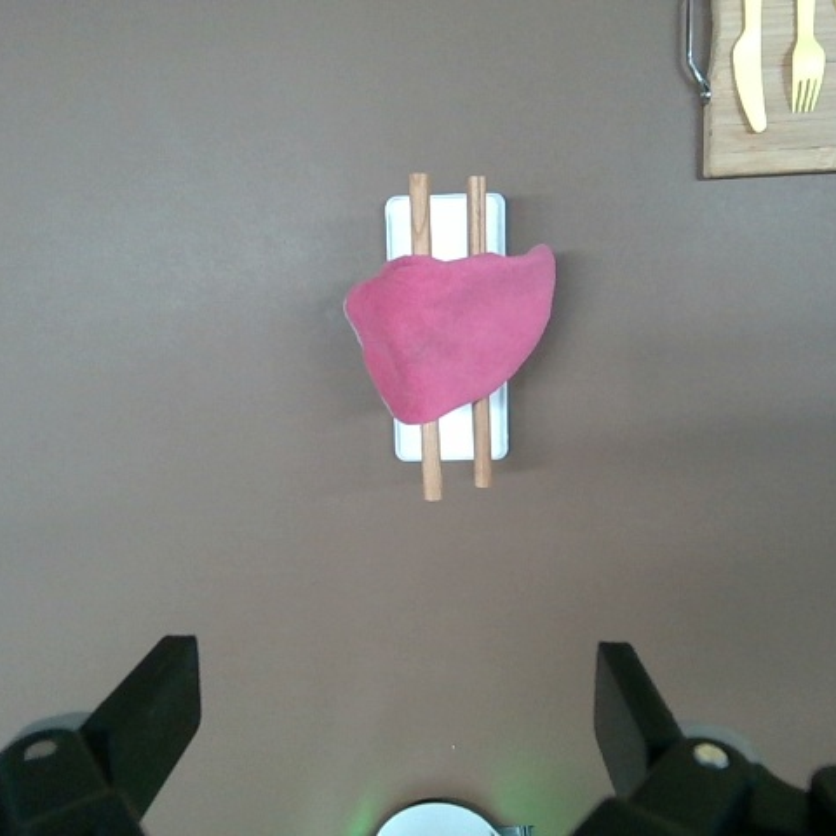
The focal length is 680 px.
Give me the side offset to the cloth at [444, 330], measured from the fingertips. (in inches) right: 0.5 inches
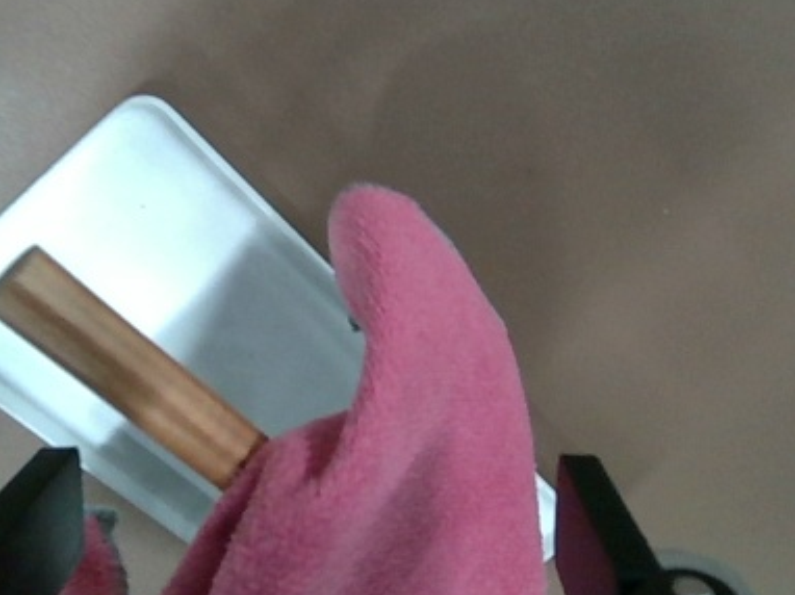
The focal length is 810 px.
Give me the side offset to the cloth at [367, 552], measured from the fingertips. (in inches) right: 0.4 inches
